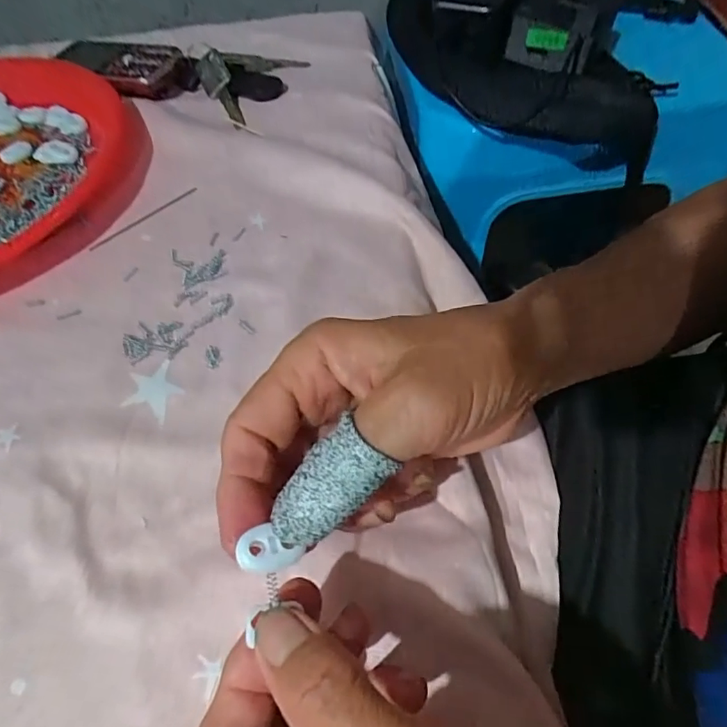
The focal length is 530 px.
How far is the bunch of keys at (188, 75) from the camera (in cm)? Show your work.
Opposite edges: (56, 56), (285, 89)
Real size: about 18.8 cm
Apparent size = sqrt((285 - 56)^2 + (89 - 56)^2) = 231 px
Depth = focal length * real size / apparent size = 530 * 18.8 / 231 = 43.1 cm
